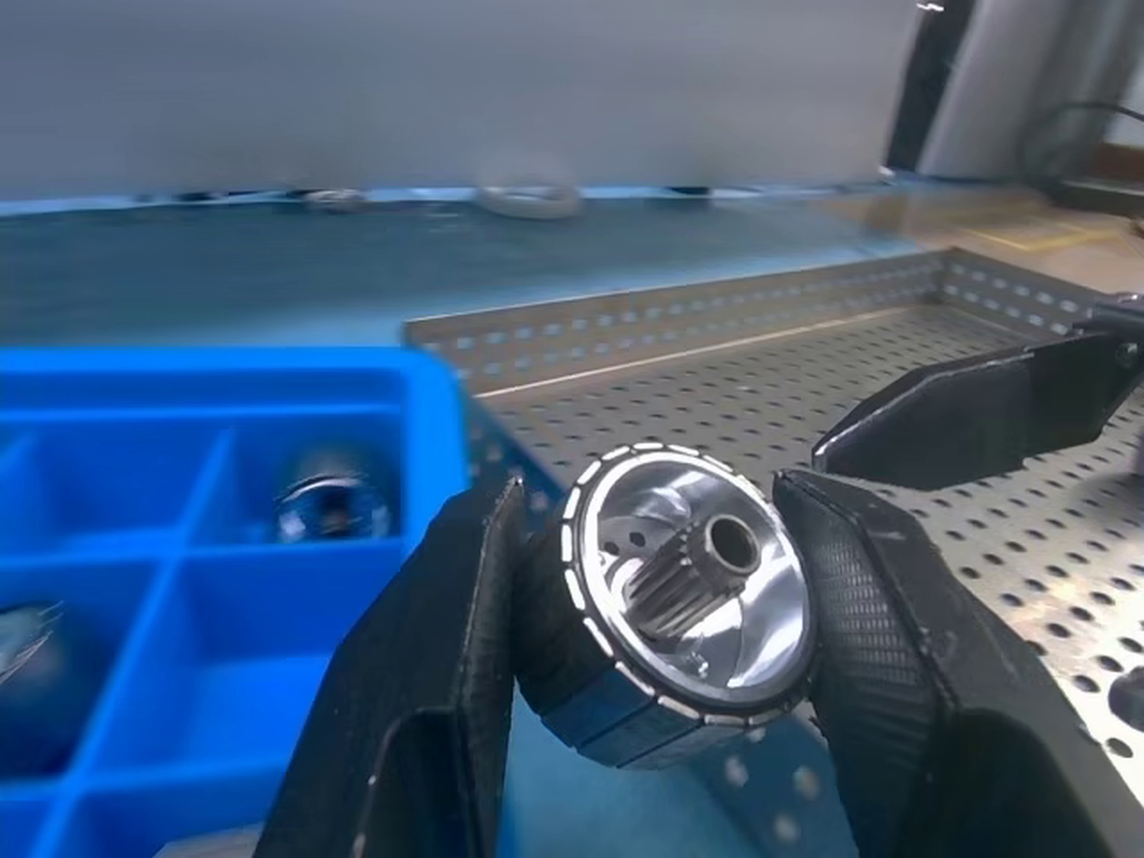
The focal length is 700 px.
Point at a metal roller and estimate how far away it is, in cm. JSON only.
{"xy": [665, 612], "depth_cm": 8.2}
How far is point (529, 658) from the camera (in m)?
0.08
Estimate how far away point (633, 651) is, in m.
0.07
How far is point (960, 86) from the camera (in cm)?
86.2
